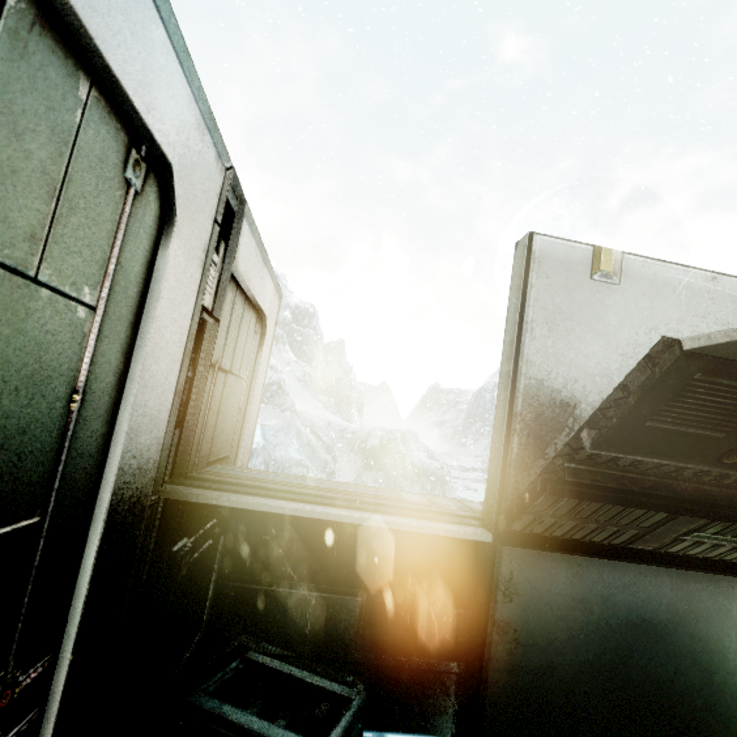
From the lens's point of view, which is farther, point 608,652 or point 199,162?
point 608,652

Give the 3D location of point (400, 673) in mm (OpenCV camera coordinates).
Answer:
(240, 2230, 3040)

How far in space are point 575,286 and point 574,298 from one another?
0.18ft

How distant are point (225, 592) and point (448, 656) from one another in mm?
1829

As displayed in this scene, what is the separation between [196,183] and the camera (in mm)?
1428

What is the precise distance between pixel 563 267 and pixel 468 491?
42.1m

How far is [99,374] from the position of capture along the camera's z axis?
111cm

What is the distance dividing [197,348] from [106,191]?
94 centimetres

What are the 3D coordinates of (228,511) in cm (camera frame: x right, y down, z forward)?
(-90, 93, 274)

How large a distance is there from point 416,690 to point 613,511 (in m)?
2.32

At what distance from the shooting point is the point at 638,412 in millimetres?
1028

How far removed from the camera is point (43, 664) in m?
1.09

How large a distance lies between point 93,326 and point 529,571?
173 cm

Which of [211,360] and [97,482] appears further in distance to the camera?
[211,360]

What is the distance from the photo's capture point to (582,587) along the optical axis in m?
1.67

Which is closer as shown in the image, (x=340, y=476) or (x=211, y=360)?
(x=211, y=360)

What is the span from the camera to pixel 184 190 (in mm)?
1349

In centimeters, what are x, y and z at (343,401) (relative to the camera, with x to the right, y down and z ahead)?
(-260, 354, 4425)

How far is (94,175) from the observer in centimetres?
95

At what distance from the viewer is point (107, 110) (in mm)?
958

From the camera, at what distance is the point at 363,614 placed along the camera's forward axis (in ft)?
10.8

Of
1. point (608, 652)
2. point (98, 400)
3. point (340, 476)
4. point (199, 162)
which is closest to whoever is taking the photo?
point (98, 400)

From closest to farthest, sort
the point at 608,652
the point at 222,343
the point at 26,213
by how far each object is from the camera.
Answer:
1. the point at 26,213
2. the point at 608,652
3. the point at 222,343
